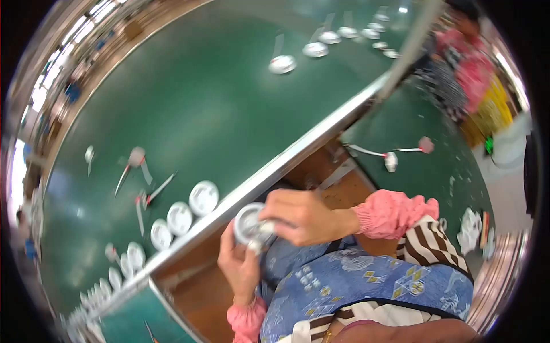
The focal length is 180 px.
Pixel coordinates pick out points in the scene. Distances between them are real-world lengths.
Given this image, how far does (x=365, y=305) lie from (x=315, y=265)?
163 mm

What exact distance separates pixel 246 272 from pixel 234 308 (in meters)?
0.113

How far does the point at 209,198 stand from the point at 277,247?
232mm

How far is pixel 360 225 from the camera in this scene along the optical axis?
0.259 meters

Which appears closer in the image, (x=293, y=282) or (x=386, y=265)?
(x=386, y=265)

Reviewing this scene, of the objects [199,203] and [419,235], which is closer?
[419,235]

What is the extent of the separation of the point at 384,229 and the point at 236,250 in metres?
0.280

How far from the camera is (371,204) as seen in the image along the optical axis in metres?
0.284

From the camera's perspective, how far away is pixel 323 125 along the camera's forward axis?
1.351ft

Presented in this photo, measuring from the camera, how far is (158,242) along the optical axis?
0.383m

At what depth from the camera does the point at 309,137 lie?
408 mm

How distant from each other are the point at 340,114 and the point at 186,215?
472 mm

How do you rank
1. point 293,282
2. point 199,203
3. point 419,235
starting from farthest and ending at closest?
point 199,203
point 293,282
point 419,235

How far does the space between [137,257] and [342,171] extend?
2.521 ft

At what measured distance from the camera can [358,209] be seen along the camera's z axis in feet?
0.933

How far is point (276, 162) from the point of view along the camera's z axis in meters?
0.402

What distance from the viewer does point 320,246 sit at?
0.408 meters

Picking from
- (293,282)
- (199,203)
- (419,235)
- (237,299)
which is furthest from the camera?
(199,203)

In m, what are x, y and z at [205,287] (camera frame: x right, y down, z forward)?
(-0.581, 1.015, 1.268)

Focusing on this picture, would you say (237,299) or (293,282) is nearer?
(237,299)

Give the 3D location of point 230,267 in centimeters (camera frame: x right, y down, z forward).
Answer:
(-6.6, 15.7, 26.4)

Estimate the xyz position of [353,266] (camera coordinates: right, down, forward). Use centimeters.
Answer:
(14.8, 16.2, 25.5)

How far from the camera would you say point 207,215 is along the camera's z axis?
391 millimetres
